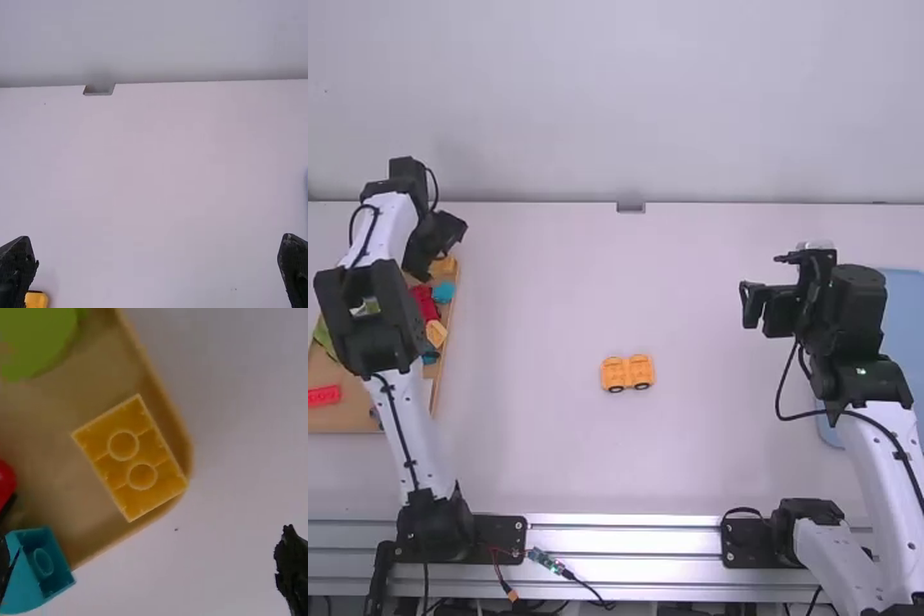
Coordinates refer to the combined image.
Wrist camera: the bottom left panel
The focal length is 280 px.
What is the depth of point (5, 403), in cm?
12.7
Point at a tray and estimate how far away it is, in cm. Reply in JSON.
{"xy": [137, 352], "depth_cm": 12.7}
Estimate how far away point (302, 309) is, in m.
0.138
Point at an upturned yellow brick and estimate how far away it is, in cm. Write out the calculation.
Location: (131, 461)
Edge pixels: (105, 414), (158, 506)
Size in the image = sqrt((158 - 105)**2 + (506 - 414)**2) = 106 px
Actual size ~ 4.8 cm
Distance = focal length * actual size / size in the image = 280 * 4.8 / 106 = 12.7 cm
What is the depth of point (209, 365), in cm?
13.9
